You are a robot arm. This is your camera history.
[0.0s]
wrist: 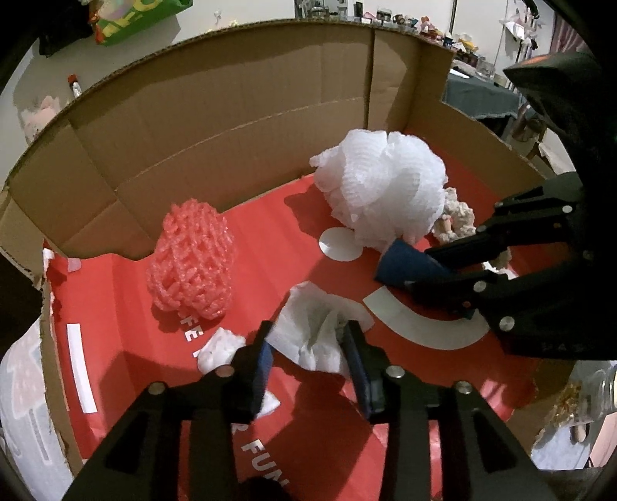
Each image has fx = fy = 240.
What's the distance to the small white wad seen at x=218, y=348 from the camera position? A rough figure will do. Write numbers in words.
Eleven centimetres
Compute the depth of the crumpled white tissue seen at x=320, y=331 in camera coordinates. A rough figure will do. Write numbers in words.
Twelve centimetres
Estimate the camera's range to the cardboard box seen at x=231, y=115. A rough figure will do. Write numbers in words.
Twelve centimetres
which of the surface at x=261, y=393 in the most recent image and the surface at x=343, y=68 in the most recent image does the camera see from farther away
The surface at x=343, y=68 in the most recent image
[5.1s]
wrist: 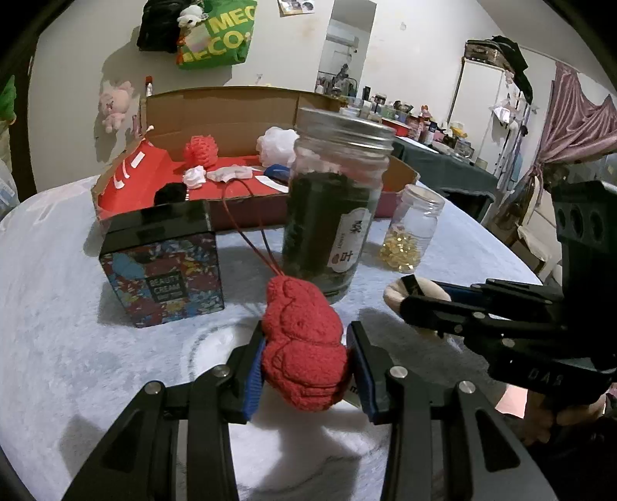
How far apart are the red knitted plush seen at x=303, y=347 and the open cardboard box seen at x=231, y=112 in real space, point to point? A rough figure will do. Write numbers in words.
Forty-one centimetres
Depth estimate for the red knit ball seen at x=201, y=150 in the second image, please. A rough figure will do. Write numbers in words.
Twenty-nine centimetres
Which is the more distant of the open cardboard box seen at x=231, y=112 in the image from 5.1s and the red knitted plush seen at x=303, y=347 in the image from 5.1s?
The open cardboard box
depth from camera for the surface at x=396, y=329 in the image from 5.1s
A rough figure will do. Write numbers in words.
Sixteen centimetres
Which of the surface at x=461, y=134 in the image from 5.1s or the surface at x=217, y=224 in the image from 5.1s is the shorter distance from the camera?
The surface at x=217, y=224 in the image from 5.1s
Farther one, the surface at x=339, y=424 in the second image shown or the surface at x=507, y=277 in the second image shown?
The surface at x=507, y=277 in the second image shown
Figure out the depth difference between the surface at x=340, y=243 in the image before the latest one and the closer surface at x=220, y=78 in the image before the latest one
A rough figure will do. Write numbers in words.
Seven centimetres
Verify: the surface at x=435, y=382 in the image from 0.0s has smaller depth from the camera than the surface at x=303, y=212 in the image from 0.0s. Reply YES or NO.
YES
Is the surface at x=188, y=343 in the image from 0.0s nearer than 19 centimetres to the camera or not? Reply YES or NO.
YES
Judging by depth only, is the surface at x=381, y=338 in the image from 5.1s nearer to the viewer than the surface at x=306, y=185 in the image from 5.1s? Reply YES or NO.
NO
